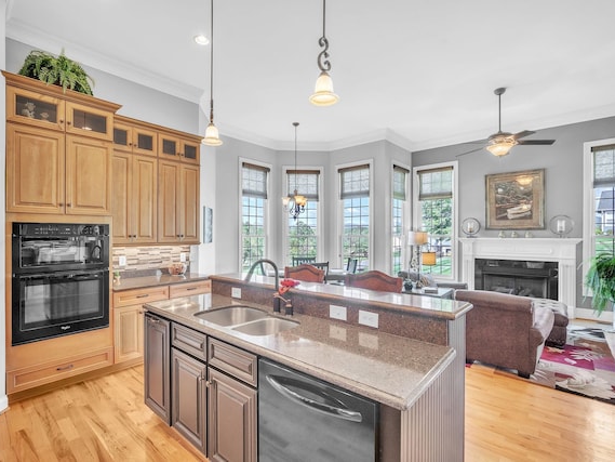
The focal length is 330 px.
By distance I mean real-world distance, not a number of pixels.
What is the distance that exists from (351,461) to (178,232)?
11.6 ft

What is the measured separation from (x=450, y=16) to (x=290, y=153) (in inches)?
177

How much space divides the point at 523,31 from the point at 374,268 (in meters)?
4.35

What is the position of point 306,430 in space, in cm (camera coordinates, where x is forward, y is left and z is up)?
(146, 1, -89)

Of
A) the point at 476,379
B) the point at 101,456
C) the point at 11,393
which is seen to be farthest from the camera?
the point at 476,379

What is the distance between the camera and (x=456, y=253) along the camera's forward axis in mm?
6911

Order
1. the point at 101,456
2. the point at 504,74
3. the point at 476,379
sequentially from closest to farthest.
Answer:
the point at 101,456, the point at 476,379, the point at 504,74

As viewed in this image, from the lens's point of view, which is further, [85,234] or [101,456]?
[85,234]

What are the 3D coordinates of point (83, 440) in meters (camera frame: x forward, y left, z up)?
(2.30, 1.60, -1.50)

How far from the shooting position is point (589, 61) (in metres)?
4.03

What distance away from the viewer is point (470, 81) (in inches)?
178

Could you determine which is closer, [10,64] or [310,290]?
[310,290]

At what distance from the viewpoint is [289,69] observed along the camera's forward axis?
417cm

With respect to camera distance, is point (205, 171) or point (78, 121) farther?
point (205, 171)

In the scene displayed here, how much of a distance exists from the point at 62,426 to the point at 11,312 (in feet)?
3.46

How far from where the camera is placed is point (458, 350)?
1.75 metres

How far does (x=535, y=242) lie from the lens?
5979 millimetres

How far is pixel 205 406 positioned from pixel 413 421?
1274 mm

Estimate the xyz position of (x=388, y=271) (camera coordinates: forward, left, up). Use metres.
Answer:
(6.47, -1.58, -0.79)

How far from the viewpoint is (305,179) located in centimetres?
736

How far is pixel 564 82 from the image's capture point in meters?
4.59

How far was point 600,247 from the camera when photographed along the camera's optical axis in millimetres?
5521

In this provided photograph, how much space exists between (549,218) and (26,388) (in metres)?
7.68
